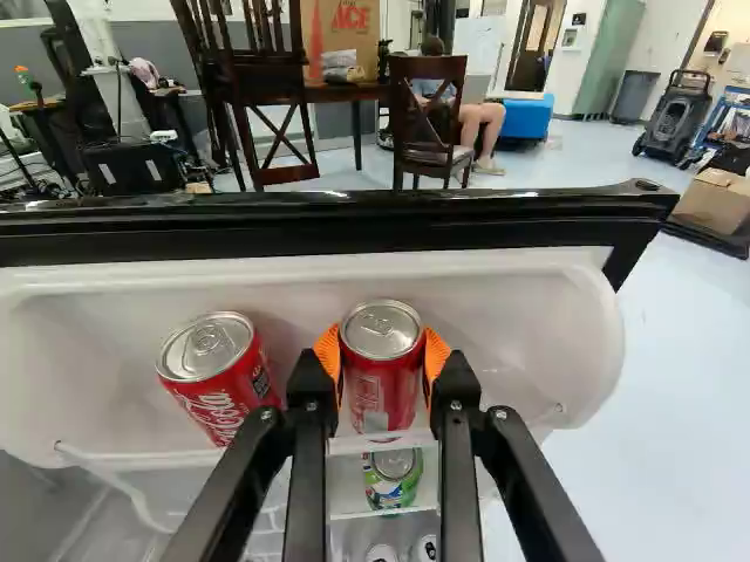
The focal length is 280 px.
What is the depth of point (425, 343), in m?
0.177
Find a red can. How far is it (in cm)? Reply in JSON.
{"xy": [212, 365], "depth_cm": 15.5}
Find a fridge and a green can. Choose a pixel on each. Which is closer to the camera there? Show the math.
Fridge: pixel (513, 274), depth ≈ 18.0 cm
Green can: pixel (391, 471), depth ≈ 28.0 cm
Depths: 18.0 < 28.0
Answer: fridge
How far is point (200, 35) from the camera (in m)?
1.603
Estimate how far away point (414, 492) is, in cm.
30.2
